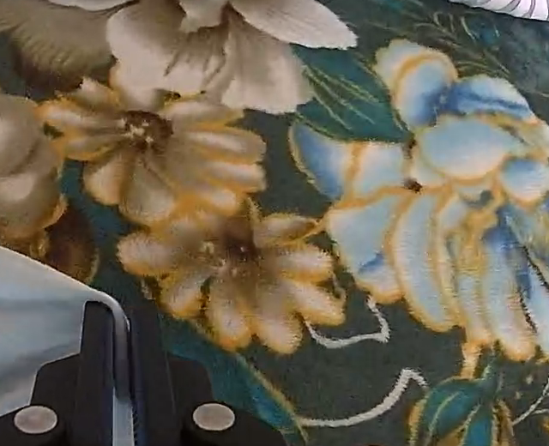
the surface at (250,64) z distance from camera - 262 millimetres
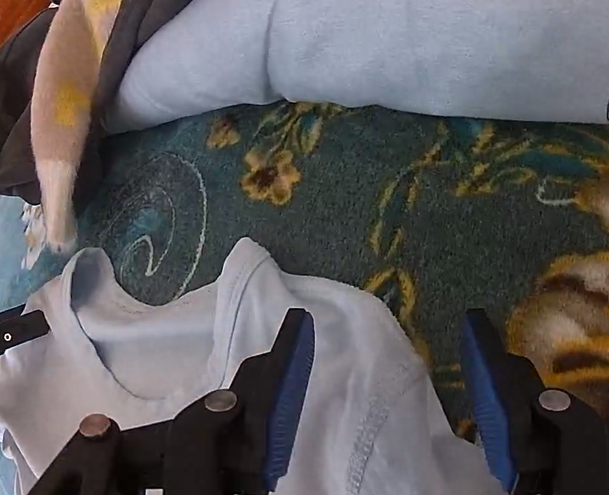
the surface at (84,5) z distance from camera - 227 millimetres
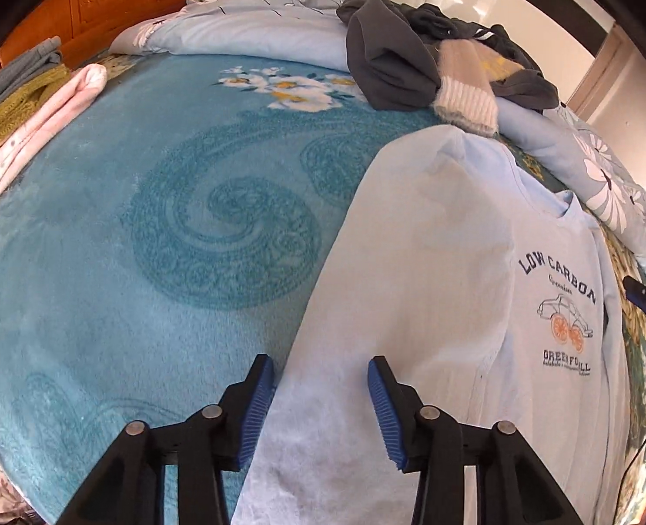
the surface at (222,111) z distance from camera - 231 millimetres
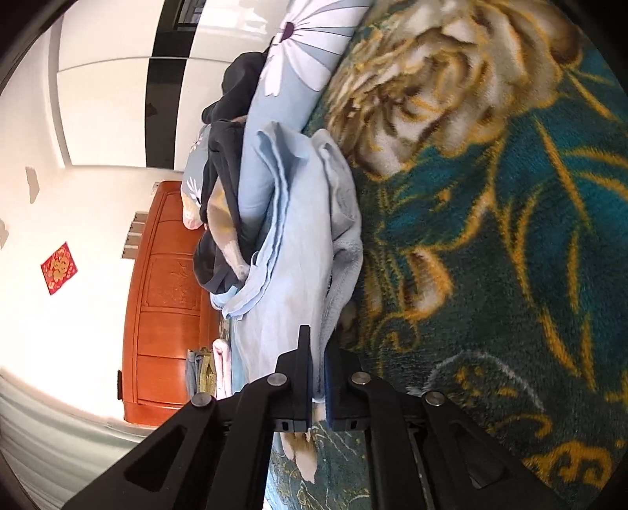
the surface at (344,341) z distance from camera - 151 millimetres
